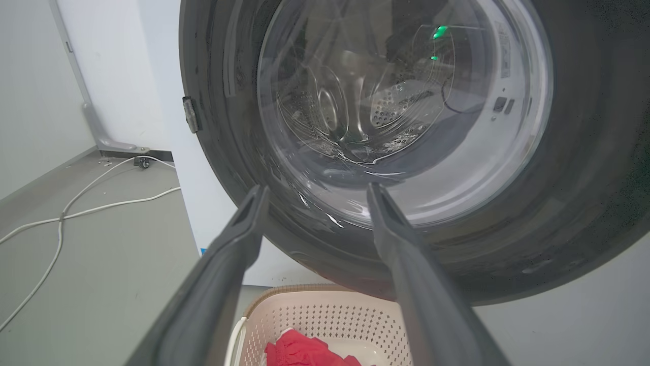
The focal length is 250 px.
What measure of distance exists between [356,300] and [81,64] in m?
1.238

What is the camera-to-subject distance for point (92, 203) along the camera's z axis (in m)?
0.843

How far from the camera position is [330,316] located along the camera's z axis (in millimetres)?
488

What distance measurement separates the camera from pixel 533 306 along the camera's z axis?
61.0 centimetres

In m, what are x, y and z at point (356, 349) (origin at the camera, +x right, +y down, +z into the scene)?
(0.068, 0.351, 0.496)

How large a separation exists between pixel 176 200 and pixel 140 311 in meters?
0.408

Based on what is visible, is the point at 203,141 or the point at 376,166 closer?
the point at 203,141

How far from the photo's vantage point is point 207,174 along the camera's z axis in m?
0.417

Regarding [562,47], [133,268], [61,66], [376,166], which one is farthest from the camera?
[61,66]

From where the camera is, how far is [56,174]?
2.945 ft

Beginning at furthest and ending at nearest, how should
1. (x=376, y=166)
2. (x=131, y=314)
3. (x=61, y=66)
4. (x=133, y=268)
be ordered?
(x=61, y=66)
(x=133, y=268)
(x=131, y=314)
(x=376, y=166)

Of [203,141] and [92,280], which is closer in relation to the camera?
[203,141]

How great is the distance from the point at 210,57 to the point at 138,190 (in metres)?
0.848

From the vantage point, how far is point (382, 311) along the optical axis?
1.529ft

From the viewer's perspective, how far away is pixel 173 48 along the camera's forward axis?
31.2 centimetres

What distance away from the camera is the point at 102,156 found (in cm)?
108.0

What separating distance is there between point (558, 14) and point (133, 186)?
1.214 metres

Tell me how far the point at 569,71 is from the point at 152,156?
1.304 m

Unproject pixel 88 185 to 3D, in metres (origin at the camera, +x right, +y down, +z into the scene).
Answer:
(-0.899, 0.035, 0.924)

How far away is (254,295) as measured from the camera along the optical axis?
1.901ft

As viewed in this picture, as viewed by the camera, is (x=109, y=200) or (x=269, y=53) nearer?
(x=269, y=53)

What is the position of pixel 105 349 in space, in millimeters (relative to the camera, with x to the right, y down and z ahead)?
(-438, 349, 474)

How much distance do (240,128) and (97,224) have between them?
760 mm
